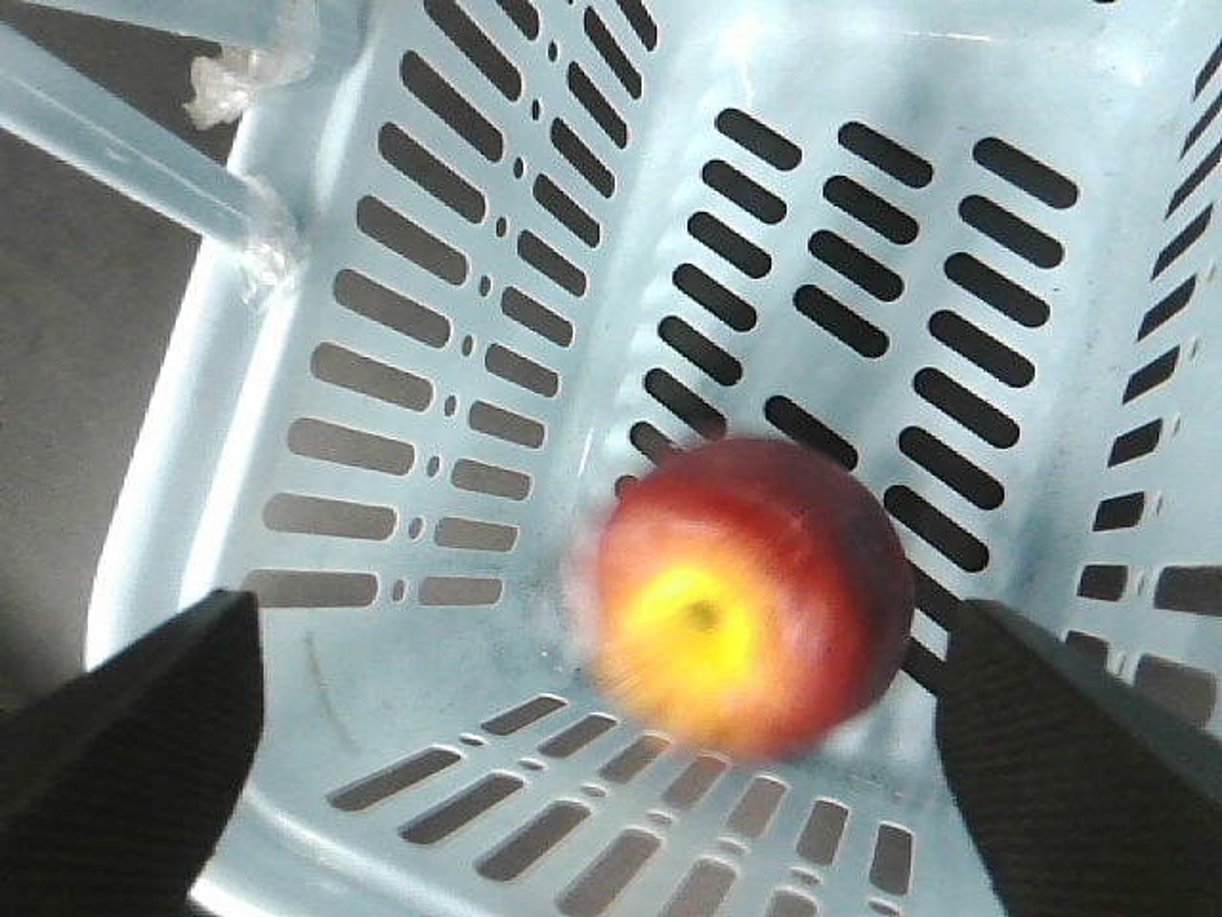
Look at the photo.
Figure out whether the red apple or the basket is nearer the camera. The red apple sits closer.
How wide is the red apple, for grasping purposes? It measures about 8.1 cm.
